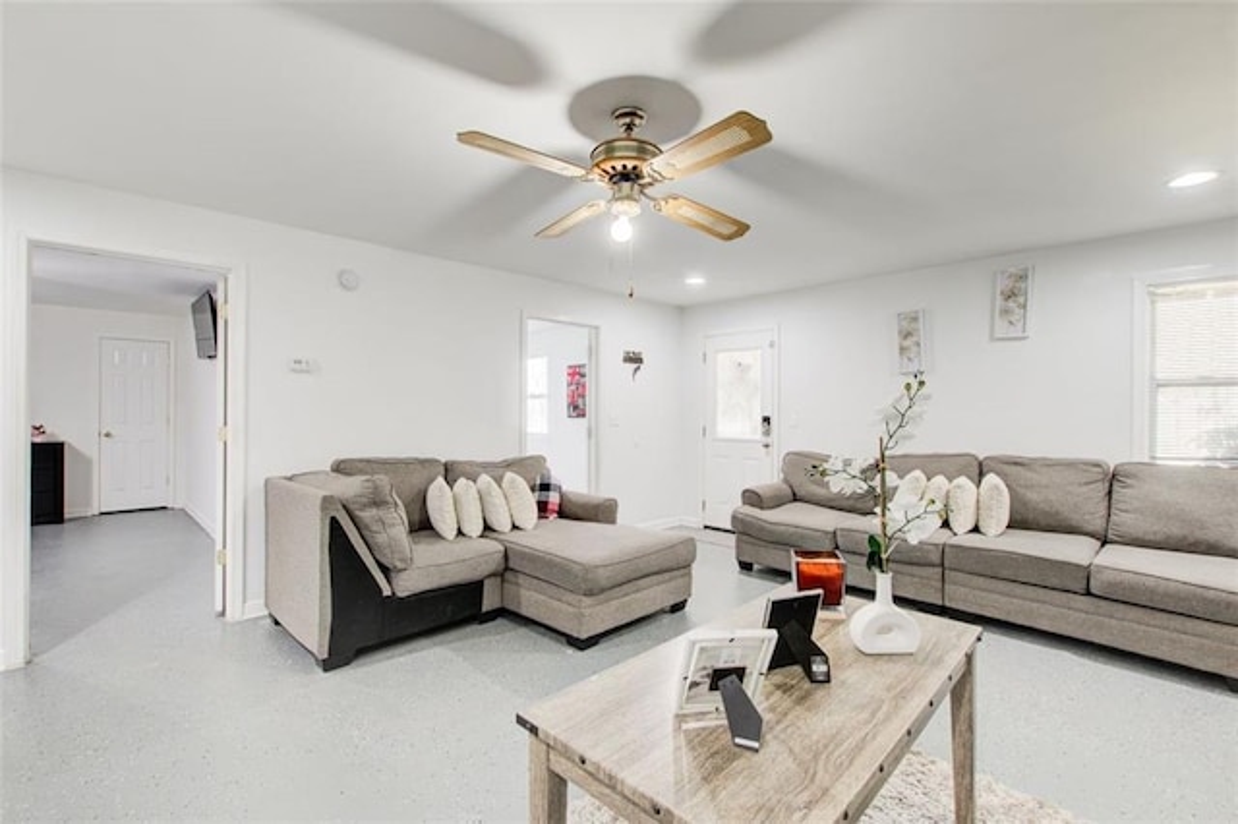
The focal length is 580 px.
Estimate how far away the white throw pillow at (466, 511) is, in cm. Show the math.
Endpoints: (463, 477), (474, 538)
True size ~ 37.7 cm
Size in the image = sqrt((474 - 463)**2 + (538 - 477)**2) = 62 px
Depth = focal length * true size / size in the image = 580 * 37.7 / 62 = 352.7 cm
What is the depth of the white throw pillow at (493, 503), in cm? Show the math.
Endpoints: (486, 474), (501, 533)
True size ~ 38.4 cm
Size in the image = sqrt((501 - 486)**2 + (533 - 474)**2) = 61 px
Depth = focal length * true size / size in the image = 580 * 38.4 / 61 = 365.1 cm
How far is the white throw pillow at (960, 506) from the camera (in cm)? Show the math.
Endpoints: (962, 476), (960, 535)
True size ~ 37.2 cm
Size in the image = sqrt((962 - 960)**2 + (535 - 476)**2) = 59 px
Depth = focal length * true size / size in the image = 580 * 37.2 / 59 = 365.7 cm
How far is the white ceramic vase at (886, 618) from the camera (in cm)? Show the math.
Endpoints: (884, 571), (884, 655)
True size ~ 24.4 cm
Size in the image = 655 - 571 = 84 px
Depth = focal length * true size / size in the image = 580 * 24.4 / 84 = 168.5 cm
